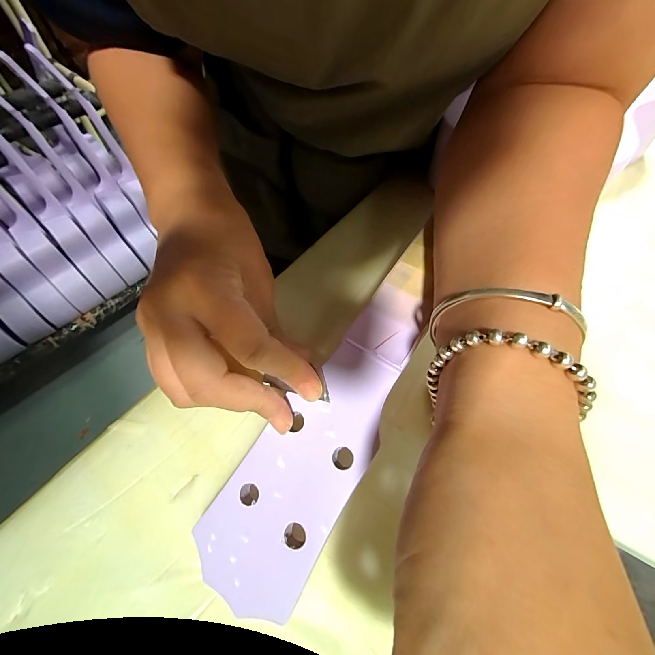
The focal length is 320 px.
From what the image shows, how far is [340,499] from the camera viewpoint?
0.147 meters

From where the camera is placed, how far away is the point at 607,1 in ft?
0.448

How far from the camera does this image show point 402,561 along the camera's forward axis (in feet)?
0.238

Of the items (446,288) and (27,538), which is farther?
(27,538)

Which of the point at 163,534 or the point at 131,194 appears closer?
the point at 163,534

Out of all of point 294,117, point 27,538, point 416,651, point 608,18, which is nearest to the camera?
point 416,651

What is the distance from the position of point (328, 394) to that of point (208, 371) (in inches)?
2.38

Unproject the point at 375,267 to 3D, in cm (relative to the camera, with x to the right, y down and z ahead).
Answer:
(4.0, -5.0, 26.6)

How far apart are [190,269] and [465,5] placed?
0.160 metres

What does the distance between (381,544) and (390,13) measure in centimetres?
24.9

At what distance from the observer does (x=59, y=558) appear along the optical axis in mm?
162

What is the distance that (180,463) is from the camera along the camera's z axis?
18.6 centimetres

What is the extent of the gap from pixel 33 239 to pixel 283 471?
1074 millimetres

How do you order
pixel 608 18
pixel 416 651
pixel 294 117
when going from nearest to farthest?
pixel 416 651 < pixel 608 18 < pixel 294 117

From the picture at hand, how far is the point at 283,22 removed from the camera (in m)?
0.145

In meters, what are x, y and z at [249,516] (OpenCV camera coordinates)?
(-0.038, 0.092, 0.154)

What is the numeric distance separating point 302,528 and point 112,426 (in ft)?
0.468

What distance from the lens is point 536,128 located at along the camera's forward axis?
14.8 cm

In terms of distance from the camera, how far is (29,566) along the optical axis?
162mm

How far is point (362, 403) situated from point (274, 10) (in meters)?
0.183

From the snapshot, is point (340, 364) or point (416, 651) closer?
point (416, 651)

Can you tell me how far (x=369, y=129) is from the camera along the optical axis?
0.846 feet

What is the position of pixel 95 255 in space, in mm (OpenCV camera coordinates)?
(-692, -216, 946)
